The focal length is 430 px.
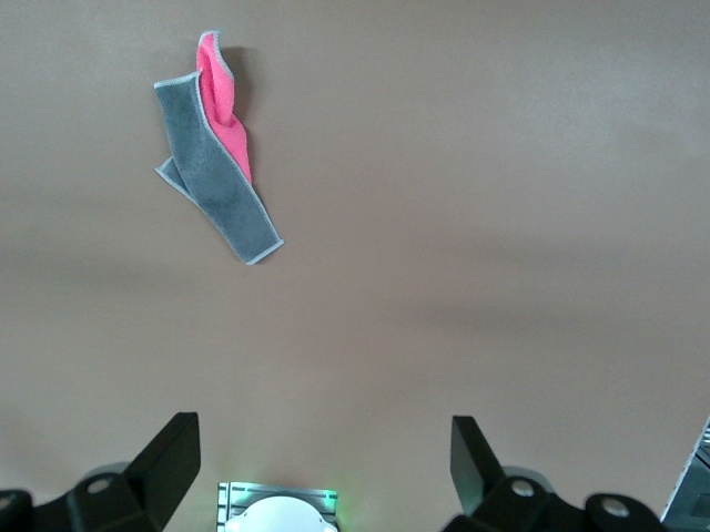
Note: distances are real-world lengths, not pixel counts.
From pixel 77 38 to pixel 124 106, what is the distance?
3.38 inches

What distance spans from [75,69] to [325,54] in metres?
0.297

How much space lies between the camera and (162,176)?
543mm

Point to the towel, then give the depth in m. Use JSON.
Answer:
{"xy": [216, 177], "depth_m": 0.537}

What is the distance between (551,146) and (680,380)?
1.413ft

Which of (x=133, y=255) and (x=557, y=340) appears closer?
(x=133, y=255)

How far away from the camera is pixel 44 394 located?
63.5cm

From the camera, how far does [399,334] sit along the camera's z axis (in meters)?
0.621

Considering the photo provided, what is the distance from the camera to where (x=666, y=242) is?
58.9cm

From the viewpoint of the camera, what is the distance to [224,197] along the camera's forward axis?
0.548m

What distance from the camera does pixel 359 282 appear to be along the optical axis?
595 millimetres

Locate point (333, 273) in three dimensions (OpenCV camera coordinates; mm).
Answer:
(-34, 7, 590)

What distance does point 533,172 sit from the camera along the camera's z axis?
0.555 m

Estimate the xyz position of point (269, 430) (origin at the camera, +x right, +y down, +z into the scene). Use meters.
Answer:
(-0.138, 0.254, 0.666)

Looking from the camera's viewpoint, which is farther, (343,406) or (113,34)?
(343,406)

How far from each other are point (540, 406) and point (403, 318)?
269 mm

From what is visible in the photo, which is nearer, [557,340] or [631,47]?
[631,47]

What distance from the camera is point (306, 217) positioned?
0.566 m
